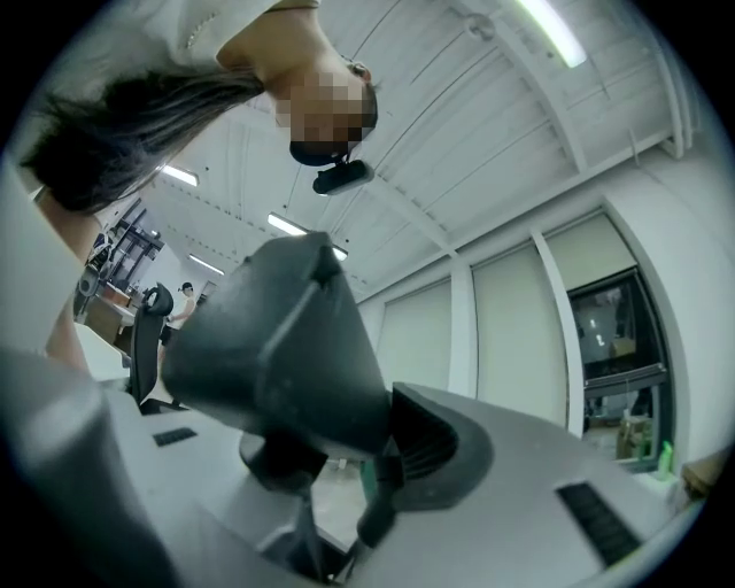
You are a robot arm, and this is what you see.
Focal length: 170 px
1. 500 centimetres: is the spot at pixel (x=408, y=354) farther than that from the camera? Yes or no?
no
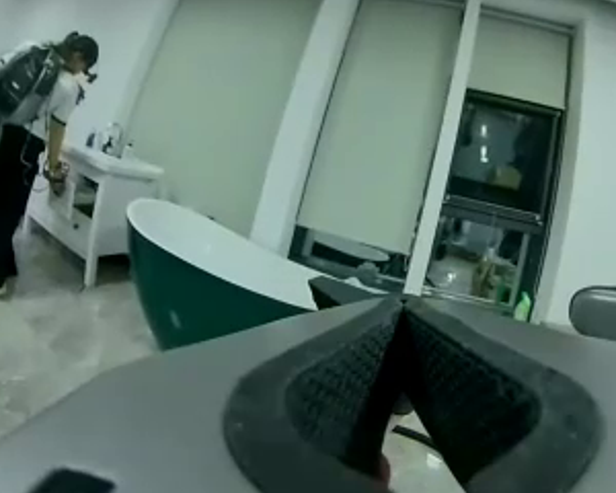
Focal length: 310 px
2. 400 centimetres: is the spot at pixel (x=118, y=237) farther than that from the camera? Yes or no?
no
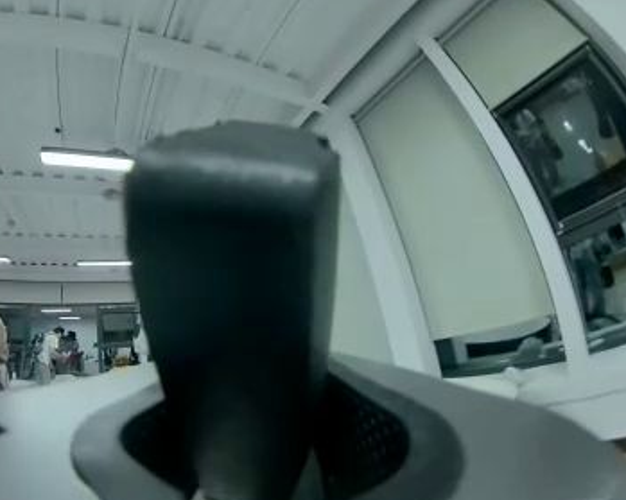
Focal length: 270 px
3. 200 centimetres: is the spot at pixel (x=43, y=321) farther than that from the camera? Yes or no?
yes
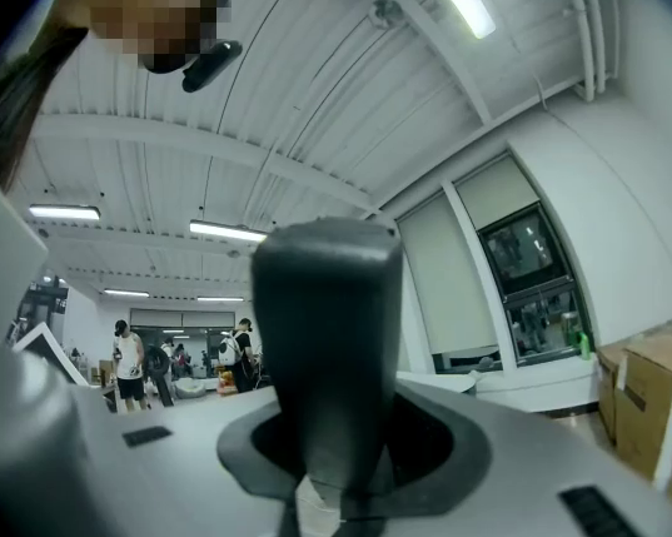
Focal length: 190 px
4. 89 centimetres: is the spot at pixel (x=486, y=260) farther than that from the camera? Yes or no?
yes
